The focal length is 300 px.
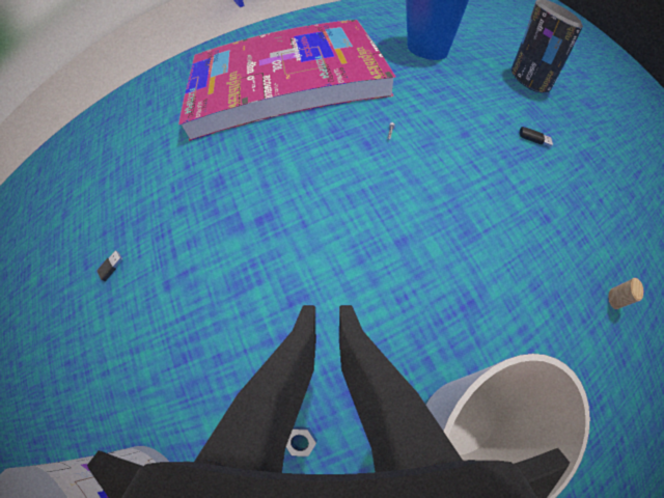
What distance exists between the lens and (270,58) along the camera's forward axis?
30.2 cm

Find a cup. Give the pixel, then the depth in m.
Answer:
[516, 412], 0.150 m

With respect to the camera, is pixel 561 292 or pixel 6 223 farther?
pixel 6 223

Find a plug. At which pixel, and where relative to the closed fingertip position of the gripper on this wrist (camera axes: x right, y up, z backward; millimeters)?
(109,266), offset (-211, 19, -94)

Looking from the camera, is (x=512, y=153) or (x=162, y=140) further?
(x=162, y=140)

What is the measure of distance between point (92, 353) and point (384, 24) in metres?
0.571

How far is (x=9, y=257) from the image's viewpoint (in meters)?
0.260

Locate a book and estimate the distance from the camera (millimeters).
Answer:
(282, 76), 284 millimeters

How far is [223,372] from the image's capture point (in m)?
0.200

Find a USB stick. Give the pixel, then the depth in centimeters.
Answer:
[534, 136], 25.8 centimeters

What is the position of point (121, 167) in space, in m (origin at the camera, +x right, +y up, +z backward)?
(-0.254, 0.098, -0.291)

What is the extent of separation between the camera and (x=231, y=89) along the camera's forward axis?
0.282 metres

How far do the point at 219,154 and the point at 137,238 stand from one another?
0.119 m

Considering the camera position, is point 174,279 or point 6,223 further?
point 6,223

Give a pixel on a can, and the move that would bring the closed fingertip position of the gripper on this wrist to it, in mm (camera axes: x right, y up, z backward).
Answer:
(546, 46), offset (260, 280, -98)

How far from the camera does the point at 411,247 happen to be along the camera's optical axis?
0.752 ft

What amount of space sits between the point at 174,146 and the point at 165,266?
145 mm

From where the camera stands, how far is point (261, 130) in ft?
0.948

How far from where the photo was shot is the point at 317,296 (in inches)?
8.63

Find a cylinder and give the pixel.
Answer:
(626, 294)

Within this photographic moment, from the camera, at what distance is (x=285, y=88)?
0.274 meters

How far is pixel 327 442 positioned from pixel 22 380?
36.8 cm

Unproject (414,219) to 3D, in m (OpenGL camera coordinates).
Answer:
(0.068, 0.024, -0.238)
